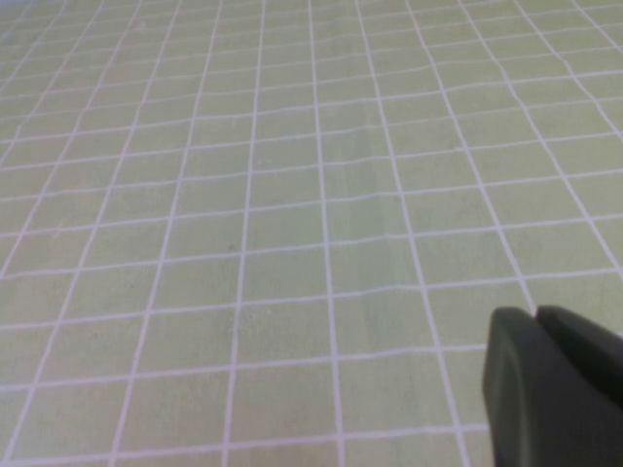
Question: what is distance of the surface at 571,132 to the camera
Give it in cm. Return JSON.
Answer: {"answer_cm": 41.5}

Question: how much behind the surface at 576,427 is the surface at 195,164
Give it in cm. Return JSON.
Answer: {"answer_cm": 38.7}

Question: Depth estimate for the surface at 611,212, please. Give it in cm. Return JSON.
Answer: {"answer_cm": 35.0}

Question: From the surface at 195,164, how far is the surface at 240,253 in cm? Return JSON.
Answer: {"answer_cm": 10.9}

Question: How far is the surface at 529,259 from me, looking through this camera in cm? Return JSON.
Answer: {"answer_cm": 32.9}

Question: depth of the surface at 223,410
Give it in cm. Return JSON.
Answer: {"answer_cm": 27.7}

